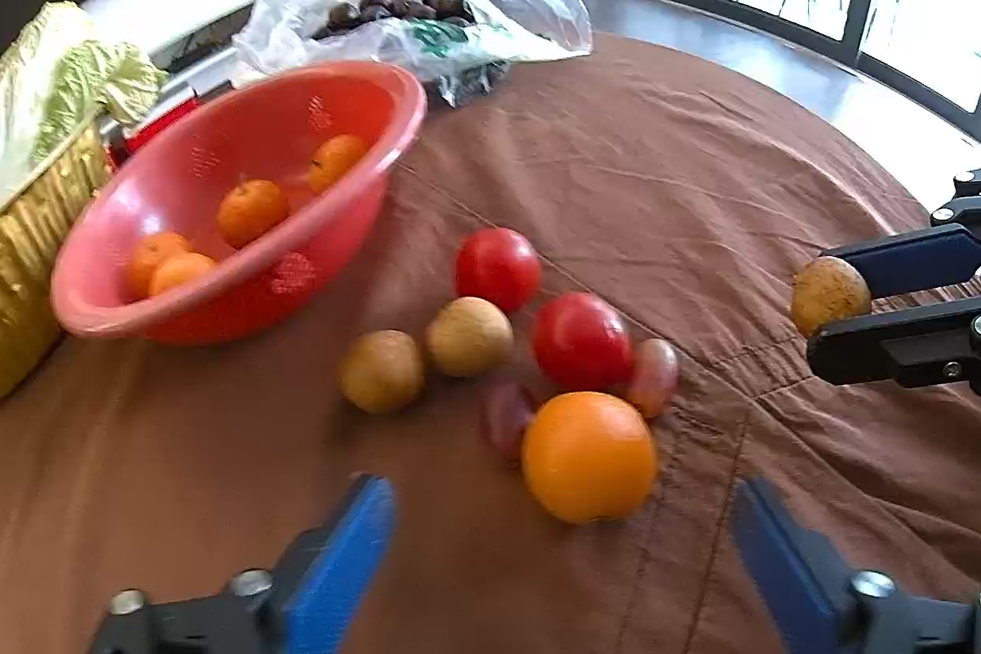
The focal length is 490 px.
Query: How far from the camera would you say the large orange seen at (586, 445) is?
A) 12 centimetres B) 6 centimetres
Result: A) 12 centimetres
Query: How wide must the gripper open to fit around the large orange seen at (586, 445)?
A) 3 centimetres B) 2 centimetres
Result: A) 3 centimetres
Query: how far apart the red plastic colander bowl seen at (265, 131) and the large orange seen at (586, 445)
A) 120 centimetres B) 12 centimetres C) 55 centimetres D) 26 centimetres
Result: D) 26 centimetres
